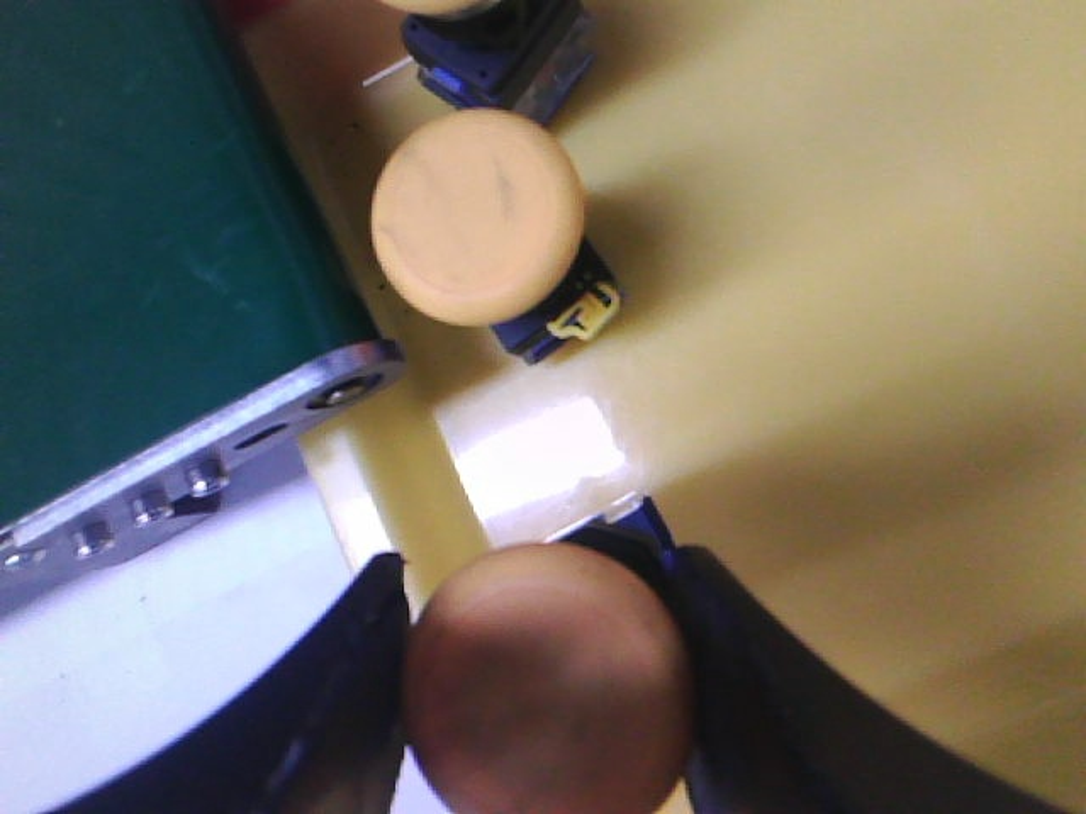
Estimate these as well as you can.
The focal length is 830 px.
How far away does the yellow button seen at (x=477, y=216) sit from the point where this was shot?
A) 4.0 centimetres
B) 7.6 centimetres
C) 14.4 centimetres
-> C) 14.4 centimetres
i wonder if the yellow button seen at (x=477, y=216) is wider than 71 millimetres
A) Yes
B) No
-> B) No
